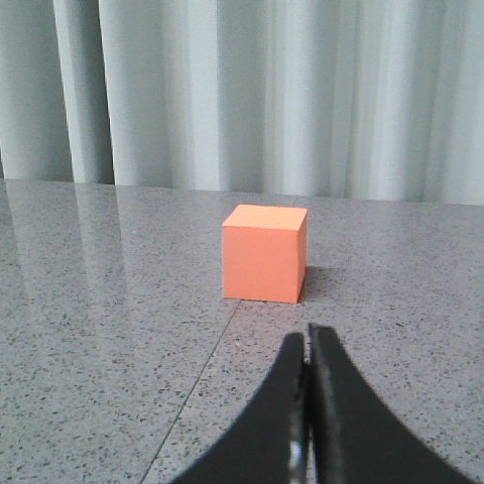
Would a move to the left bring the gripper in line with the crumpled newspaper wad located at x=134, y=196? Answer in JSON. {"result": null}
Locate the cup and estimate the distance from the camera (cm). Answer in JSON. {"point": null, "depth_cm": null}
